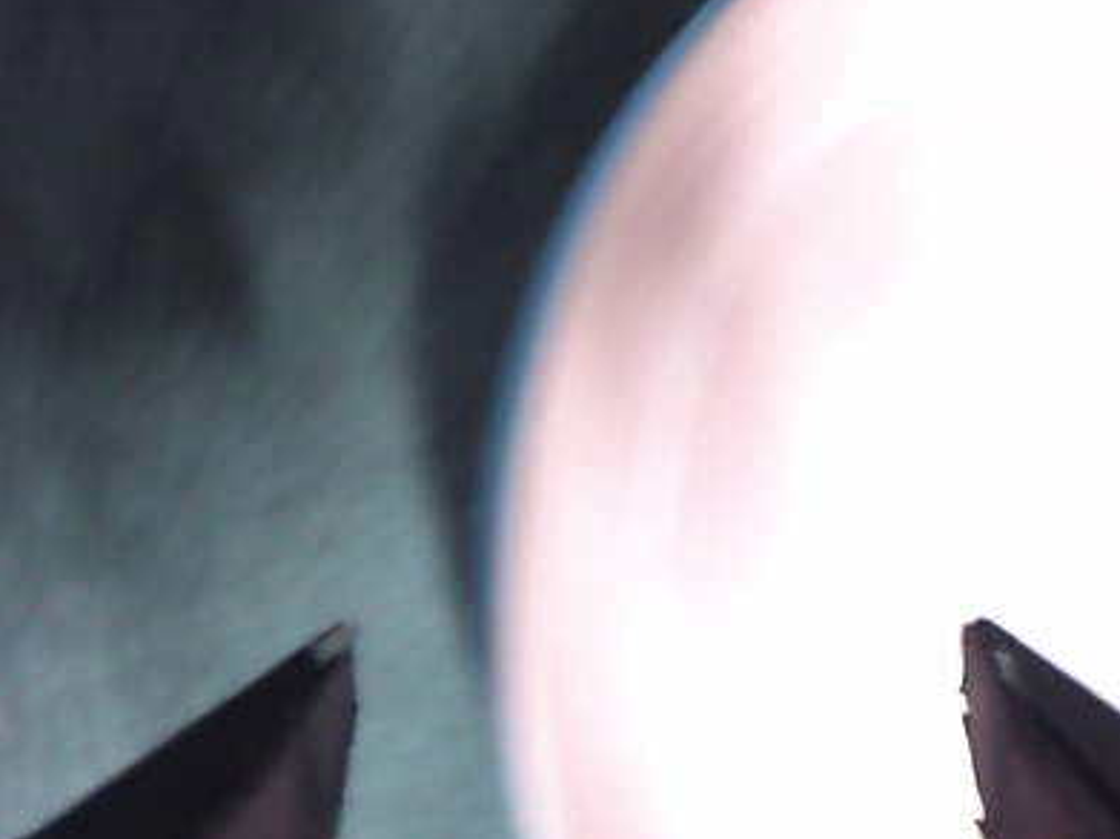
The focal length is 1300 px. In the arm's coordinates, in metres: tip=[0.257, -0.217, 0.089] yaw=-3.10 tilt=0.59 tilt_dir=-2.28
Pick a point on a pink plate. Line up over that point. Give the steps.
Pink plate: at (1055, 264)
Spot straight below the gripper: (515, 606)
Offset right in the picture ≈ 0.094 m
Offset up in the picture ≈ 0.048 m
Picture right, in the arm's axes = (cos(yaw), sin(yaw)) = (cos(-3.10), sin(-3.10)) = (-0.999, -0.042)
Picture up, in the arm's axes = (-sin(yaw), cos(yaw)) = (0.042, -0.999)
Move = offset right × picture right + offset up × picture up = 0.094 × (-0.999, -0.042) + 0.048 × (0.042, -0.999) = (-0.092, -0.052) m
New position = tip + move = (0.257, -0.217) + (-0.092, -0.052) = (0.165, -0.269) m
Length of the move = √((-0.092)² + (-0.052)²) = 0.106 m
Lined up before moving (within 0.02 m)? 0.106 ≥ 0.02, so no
